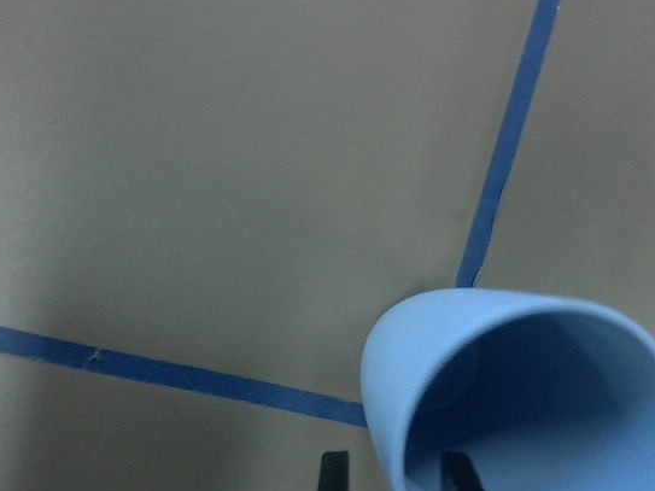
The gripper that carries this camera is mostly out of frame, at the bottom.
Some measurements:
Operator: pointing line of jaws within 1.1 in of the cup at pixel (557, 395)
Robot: no
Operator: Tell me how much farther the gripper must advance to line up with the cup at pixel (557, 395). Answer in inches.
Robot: 1.8 in
